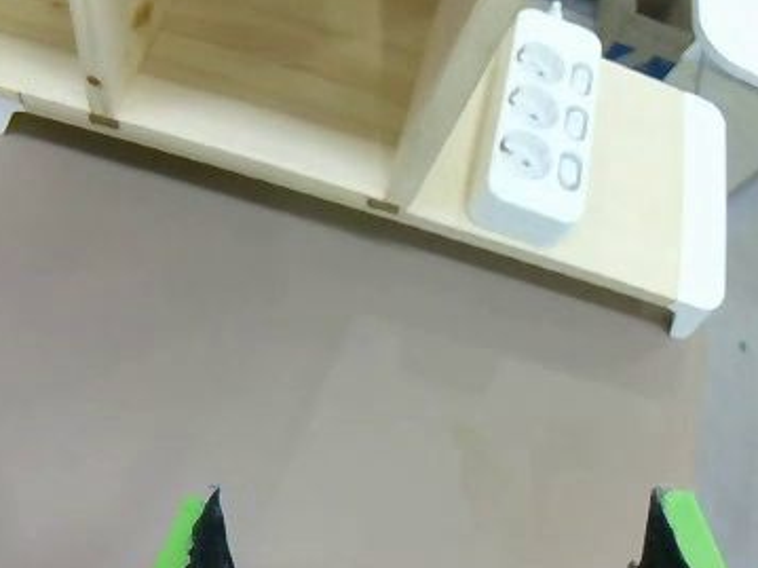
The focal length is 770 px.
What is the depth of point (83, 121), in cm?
46.3
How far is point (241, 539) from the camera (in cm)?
45.2
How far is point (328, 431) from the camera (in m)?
0.491
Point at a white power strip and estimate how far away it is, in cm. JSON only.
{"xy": [531, 191], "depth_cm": 48.5}
